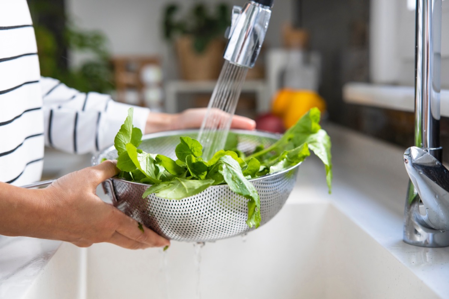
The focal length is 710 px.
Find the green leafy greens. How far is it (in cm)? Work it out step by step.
Location: (220, 163)
Opposite edges: (117, 167), (329, 154)
Apparent span = √((329 − 117)² + (167 − 154)²) = 212 px
Physical span ≈ 21.0 cm
Distance from the camera = focal length × physical span / apparent span = 710 × 21.0 / 212 = 70.3 cm
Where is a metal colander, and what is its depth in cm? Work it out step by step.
Location: (203, 205)
Opposite edges: (110, 196), (289, 193)
Apparent span = √((289 − 110)² + (196 − 193)²) = 179 px
Physical span ≈ 18.1 cm
Distance from the camera = focal length × physical span / apparent span = 710 × 18.1 / 179 = 71.8 cm
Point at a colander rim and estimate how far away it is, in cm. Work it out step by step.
Location: (193, 130)
Opposite edges: (94, 154), (299, 163)
Apparent span = √((299 − 94)² + (163 − 154)²) = 205 px
Physical span ≈ 25.8 cm
Distance from the camera = focal length × physical span / apparent span = 710 × 25.8 / 205 = 89.4 cm
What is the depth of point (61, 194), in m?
0.681
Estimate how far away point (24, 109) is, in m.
0.828
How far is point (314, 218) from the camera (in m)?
0.939
